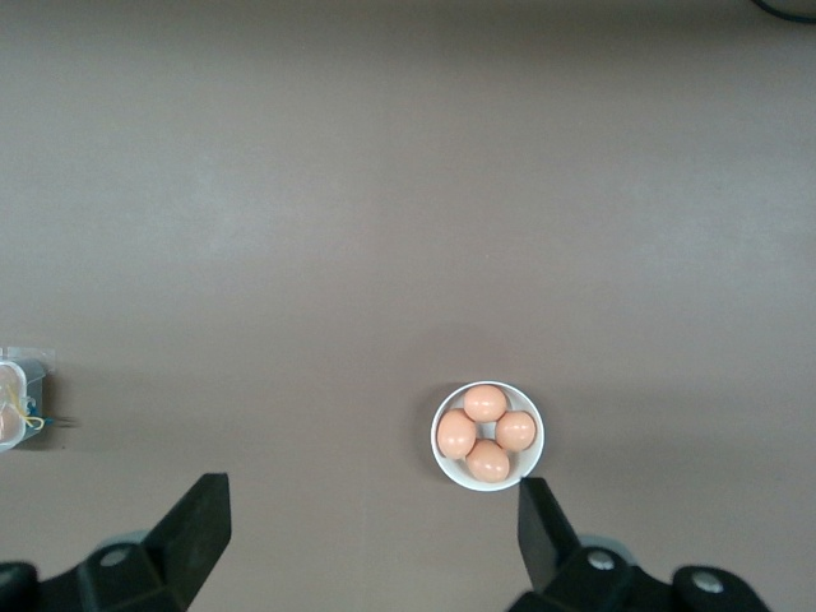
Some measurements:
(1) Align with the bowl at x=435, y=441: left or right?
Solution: right
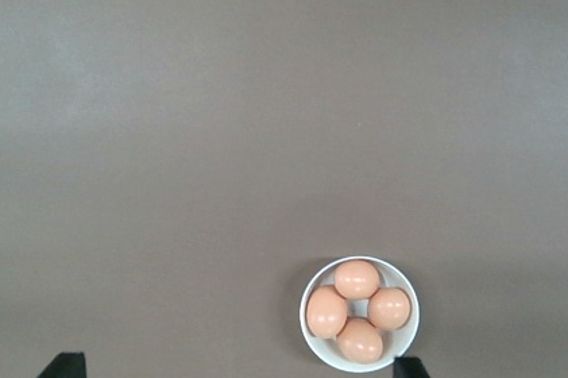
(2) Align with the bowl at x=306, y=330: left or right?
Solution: right
